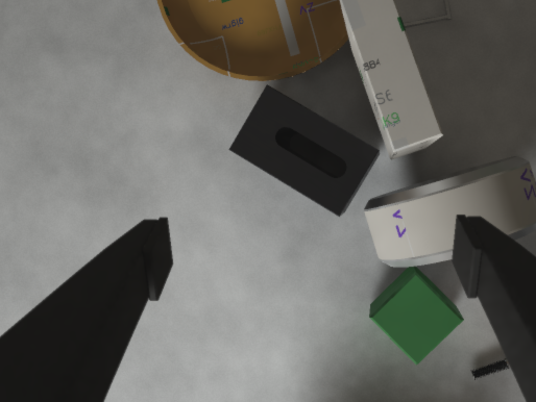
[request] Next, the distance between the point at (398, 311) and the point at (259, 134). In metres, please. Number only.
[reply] 0.119
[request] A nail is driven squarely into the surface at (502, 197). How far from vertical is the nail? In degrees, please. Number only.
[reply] 28
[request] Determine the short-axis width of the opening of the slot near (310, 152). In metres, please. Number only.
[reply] 0.011
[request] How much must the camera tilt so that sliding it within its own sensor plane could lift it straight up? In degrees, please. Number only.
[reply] 78
